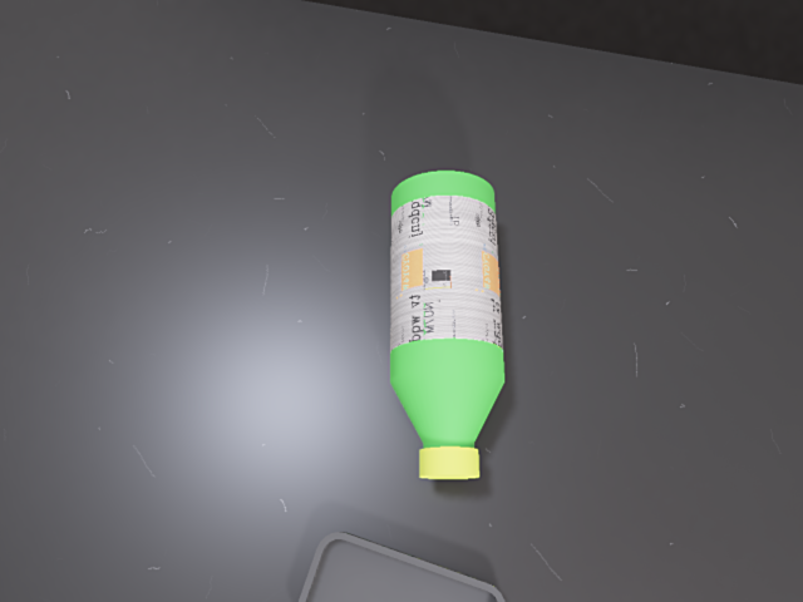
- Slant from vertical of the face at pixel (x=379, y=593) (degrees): 90
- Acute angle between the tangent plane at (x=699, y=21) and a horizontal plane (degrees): 90
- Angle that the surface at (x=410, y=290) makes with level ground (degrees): 39
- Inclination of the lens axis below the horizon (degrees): 70
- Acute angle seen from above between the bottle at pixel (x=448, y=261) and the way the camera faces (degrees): 4
